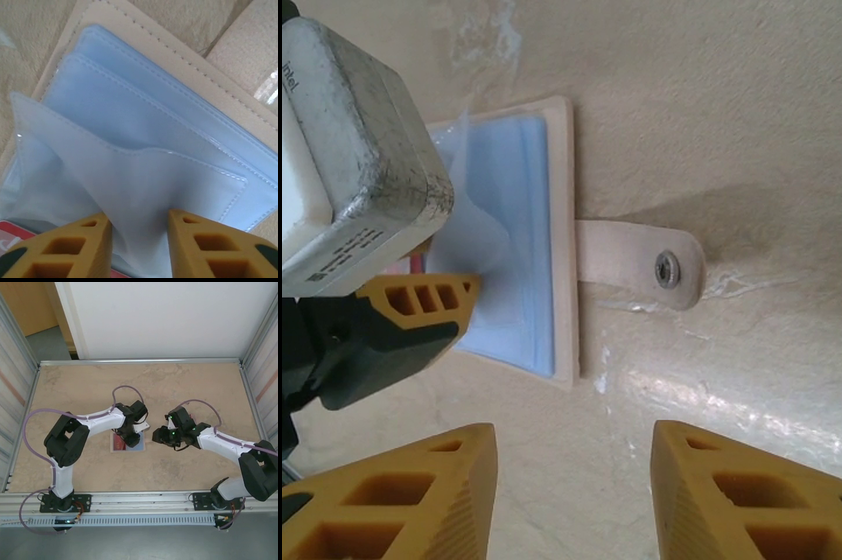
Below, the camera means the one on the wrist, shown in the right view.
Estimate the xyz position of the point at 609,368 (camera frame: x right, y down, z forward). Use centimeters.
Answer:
(1.7, 3.2, 16.6)

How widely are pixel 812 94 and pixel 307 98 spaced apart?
11.1 cm

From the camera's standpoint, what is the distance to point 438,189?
0.091 meters

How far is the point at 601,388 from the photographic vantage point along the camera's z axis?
170 mm

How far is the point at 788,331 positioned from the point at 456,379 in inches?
6.22

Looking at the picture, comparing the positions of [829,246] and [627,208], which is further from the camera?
[627,208]

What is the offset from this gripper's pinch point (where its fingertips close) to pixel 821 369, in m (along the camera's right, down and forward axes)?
(0.067, -0.009, 0.026)

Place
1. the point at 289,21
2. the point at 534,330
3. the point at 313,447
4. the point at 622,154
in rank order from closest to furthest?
the point at 289,21 < the point at 622,154 < the point at 534,330 < the point at 313,447

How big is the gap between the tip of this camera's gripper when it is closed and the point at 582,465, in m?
0.098

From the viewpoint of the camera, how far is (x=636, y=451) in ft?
0.539

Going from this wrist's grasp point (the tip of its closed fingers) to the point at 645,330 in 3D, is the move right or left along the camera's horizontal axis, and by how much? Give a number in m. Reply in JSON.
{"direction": "right", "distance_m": 0.025}

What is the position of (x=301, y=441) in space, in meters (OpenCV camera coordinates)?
(-0.218, 0.136, 0.388)

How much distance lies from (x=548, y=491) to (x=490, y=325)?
7.7 centimetres

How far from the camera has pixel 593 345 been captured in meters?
0.169

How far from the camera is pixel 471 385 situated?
22.1 centimetres

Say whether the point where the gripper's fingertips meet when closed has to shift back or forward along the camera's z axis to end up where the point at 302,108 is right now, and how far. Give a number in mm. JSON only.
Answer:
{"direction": "back", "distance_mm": 17}

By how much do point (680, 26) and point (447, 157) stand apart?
11.2 centimetres

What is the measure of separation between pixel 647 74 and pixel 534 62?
4.7cm

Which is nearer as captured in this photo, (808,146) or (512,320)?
(808,146)

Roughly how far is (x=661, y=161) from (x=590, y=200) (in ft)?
0.099

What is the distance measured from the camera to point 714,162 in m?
0.129

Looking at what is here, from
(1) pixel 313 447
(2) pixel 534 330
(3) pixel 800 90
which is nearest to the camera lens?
(3) pixel 800 90

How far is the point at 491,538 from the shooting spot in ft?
0.763

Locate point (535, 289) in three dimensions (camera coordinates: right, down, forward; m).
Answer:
(-0.010, 0.004, 0.175)

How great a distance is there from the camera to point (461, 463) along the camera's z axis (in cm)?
7.4

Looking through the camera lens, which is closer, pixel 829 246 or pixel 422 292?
pixel 829 246

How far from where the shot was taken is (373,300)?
0.143m
